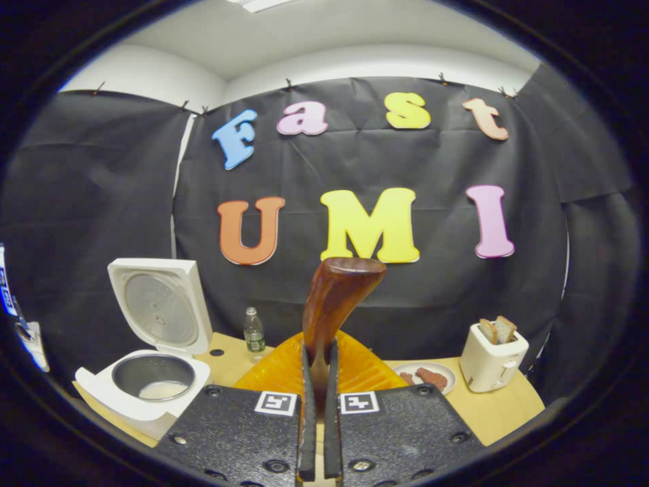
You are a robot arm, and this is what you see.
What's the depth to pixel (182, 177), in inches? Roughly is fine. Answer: I'd estimate 34 inches.
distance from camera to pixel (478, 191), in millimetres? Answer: I'd estimate 625 millimetres.
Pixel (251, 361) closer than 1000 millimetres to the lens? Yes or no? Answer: Yes.
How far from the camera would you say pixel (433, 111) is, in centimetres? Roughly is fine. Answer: It's about 69 centimetres away.
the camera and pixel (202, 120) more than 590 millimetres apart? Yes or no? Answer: Yes.
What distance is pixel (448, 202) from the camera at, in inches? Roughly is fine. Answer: About 27 inches from the camera.
